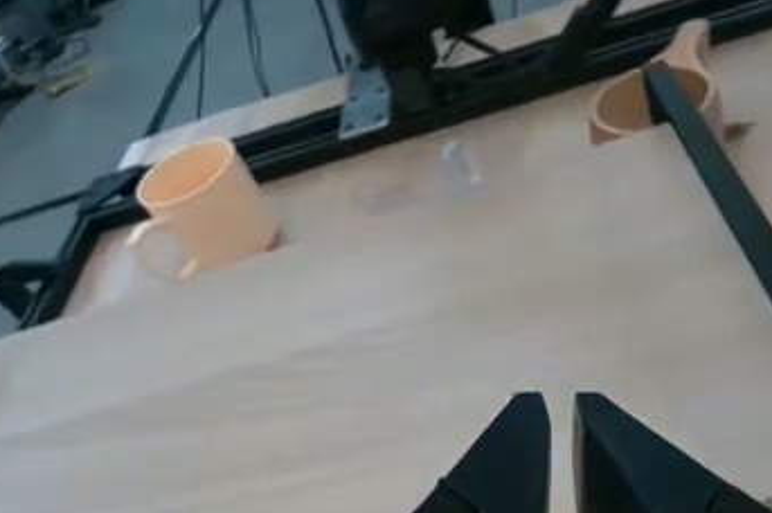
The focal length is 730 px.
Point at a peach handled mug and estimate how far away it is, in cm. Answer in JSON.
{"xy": [201, 196], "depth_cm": 56.1}
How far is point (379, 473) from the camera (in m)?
0.258
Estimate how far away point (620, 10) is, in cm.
72.6
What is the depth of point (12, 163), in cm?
311.7
